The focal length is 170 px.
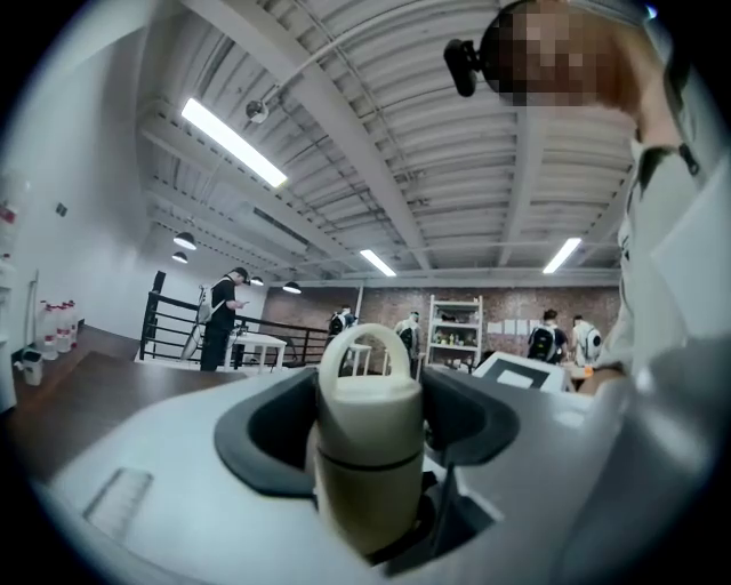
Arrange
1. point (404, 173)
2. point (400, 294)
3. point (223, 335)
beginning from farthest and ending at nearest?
1. point (400, 294)
2. point (404, 173)
3. point (223, 335)

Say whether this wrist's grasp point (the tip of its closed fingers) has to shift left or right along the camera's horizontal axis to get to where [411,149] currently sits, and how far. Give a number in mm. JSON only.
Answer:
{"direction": "right", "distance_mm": 480}

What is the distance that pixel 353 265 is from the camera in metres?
4.389

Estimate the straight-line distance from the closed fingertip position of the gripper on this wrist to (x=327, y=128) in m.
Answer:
1.704

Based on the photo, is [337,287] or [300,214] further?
[337,287]

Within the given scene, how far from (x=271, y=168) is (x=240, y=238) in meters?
3.130

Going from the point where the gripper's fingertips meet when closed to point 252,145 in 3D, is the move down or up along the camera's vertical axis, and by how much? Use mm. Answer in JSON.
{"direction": "up", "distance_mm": 1264}

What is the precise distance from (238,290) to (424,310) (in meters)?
5.617

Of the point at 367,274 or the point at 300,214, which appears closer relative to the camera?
the point at 300,214

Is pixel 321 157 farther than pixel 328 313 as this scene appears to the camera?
No

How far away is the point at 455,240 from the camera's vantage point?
9.861 feet

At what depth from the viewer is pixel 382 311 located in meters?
4.425

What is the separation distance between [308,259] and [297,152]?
3237 millimetres

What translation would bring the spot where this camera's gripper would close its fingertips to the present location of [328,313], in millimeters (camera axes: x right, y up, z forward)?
(-1126, -736, 4963)

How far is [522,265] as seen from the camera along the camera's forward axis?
9.947 feet

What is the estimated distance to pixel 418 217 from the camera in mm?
2589

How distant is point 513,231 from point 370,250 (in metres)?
2.160

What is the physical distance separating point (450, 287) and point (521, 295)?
1603 millimetres

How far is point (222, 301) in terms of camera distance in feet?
5.111

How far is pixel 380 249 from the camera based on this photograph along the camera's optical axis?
152.28 inches

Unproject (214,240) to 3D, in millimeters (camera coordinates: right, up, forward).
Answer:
(-4741, 1470, 4282)

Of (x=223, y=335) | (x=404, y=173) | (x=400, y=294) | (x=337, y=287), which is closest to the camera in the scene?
(x=223, y=335)

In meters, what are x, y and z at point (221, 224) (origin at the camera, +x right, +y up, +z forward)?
(-3.284, 1.431, 3.116)

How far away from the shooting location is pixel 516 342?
2.783 m

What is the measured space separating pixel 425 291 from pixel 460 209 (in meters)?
2.223

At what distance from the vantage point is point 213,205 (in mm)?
2725

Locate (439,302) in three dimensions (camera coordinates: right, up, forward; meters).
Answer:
(1.479, -0.299, 3.304)
